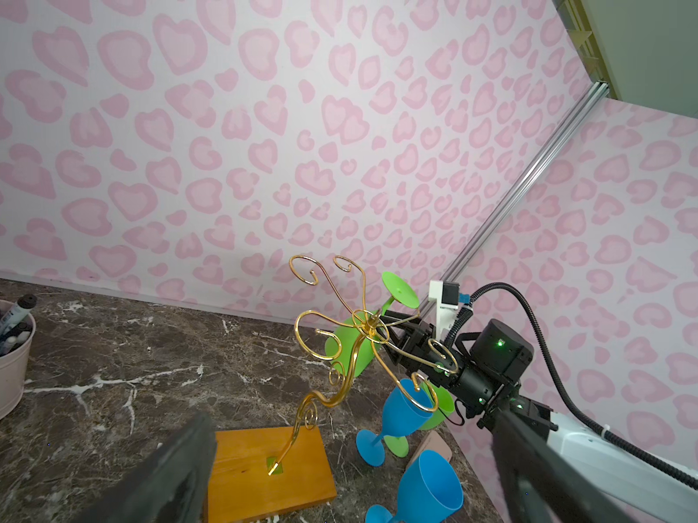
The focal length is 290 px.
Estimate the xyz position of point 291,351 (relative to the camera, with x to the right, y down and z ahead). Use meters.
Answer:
(-0.145, 0.211, 0.740)

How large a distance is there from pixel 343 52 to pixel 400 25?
5.02 inches

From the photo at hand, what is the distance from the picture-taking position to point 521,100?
768 mm

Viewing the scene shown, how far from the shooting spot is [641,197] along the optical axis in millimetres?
707

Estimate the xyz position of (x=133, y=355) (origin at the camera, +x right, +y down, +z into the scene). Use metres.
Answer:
(-0.380, 0.155, 0.518)

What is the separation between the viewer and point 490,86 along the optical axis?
2.340ft

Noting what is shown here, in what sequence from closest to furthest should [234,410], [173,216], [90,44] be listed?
[90,44]
[234,410]
[173,216]

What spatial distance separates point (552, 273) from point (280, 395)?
0.78 meters

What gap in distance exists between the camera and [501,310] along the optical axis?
35.21 inches

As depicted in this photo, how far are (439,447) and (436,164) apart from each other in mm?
674

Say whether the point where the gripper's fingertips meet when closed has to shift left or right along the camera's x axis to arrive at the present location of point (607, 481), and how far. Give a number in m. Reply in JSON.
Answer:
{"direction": "right", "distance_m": 0.308}

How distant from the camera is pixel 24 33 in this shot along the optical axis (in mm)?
388

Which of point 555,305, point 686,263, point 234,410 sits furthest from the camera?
point 555,305

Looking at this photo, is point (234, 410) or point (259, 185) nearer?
point (234, 410)

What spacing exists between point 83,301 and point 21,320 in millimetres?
211

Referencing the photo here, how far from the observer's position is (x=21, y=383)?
380mm

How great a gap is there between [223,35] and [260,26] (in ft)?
0.20

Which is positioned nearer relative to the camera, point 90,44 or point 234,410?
point 90,44

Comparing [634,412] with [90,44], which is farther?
[634,412]

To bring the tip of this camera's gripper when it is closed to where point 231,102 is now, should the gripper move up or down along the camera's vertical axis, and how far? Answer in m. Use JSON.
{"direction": "up", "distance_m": 0.316}

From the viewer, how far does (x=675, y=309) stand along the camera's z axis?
626 millimetres

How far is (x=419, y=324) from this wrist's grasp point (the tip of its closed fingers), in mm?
392

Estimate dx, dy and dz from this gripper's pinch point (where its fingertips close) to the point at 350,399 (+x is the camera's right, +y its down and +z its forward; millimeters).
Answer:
(5, 270, 632)

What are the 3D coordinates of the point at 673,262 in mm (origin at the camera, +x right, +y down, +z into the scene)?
(719, 2, 644)

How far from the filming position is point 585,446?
1.176ft

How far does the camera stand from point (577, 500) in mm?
60

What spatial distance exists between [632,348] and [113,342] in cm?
107.0
